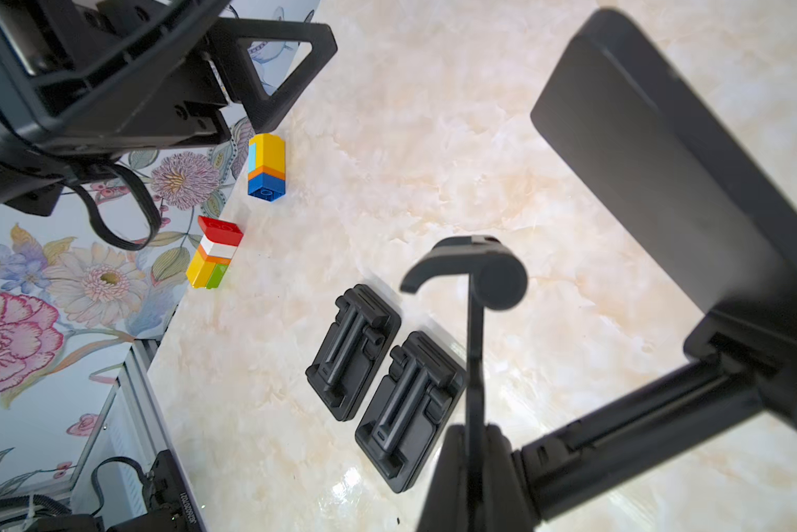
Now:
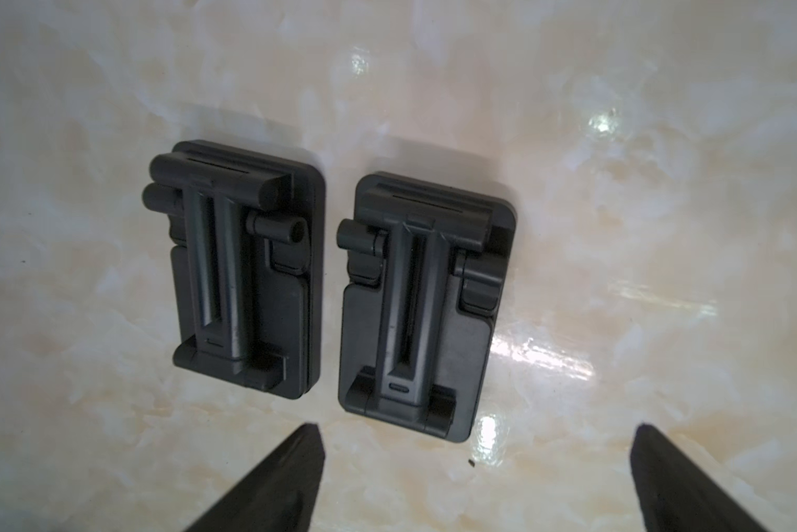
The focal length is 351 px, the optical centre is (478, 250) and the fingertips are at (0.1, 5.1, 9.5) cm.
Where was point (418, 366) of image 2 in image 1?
[393, 430]
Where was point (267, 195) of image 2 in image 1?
[376, 321]
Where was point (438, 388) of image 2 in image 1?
[398, 451]
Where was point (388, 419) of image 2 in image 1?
[369, 452]
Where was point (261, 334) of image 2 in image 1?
[342, 378]
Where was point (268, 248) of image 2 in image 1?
[365, 342]
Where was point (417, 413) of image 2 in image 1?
[382, 455]
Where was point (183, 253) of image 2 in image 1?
[335, 327]
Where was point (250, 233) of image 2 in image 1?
[362, 332]
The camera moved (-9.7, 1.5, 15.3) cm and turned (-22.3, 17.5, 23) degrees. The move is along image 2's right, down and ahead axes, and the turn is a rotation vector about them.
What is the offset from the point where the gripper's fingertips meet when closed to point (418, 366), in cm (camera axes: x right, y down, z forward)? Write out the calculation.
Same point in image 1: (393, 430)
Lens distortion: small, but non-square pixels can throw off triangulation
Depth by eye ≈ 14.7 cm
Right of the camera ≈ -2.5 cm
Down from the camera ≈ 4.5 cm
Offset = (right, down, depth) − fingertips = (-2.5, 4.5, 14.7) − (0.1, 5.1, 9.5) = (-2.6, -0.6, 5.2) cm
Between the fingers? no
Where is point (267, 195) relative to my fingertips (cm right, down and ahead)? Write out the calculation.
Same point in image 1: (376, 321)
Lens distortion: small, but non-square pixels can throw off triangulation
Depth by eye ≈ 13.9 cm
Right of the camera ≈ -8.4 cm
Down from the camera ≈ -2.0 cm
Offset = (right, down, depth) − fingertips = (-8.4, -2.0, 13.9) − (0.1, 5.1, 9.5) = (-8.5, -7.1, 4.4) cm
Between the fingers? no
